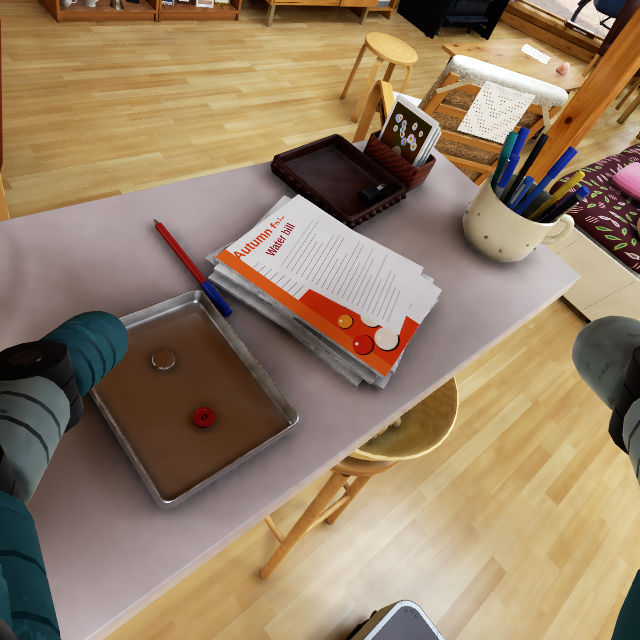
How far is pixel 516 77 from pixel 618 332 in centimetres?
221.9

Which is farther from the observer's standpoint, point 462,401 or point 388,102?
point 388,102

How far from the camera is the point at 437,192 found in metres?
0.93

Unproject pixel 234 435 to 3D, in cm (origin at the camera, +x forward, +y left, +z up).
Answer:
(51.3, 8.8, -11.9)

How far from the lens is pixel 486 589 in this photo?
5.447 feet

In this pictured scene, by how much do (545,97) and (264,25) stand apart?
8.262 ft

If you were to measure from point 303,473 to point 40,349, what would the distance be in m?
0.38

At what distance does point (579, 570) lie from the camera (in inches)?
71.23

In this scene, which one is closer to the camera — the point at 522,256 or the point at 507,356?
the point at 522,256

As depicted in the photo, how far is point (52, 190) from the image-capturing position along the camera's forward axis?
2131mm

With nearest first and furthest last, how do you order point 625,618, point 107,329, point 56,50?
1. point 625,618
2. point 107,329
3. point 56,50

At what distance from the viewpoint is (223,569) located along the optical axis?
1455 millimetres

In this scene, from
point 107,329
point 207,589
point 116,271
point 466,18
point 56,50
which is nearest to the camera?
point 107,329

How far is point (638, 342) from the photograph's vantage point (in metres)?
0.17

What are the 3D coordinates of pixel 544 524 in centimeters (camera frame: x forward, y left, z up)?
(188.1, -84.6, -77.0)

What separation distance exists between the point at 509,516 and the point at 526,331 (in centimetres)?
101.6

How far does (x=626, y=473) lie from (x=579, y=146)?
3103mm

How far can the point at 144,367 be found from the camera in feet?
1.73

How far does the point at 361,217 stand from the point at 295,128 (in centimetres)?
247.7

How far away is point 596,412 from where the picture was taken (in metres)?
2.33

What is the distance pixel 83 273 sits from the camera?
1.896 ft

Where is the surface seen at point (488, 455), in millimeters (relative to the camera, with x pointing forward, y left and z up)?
(1994, -673, -541)
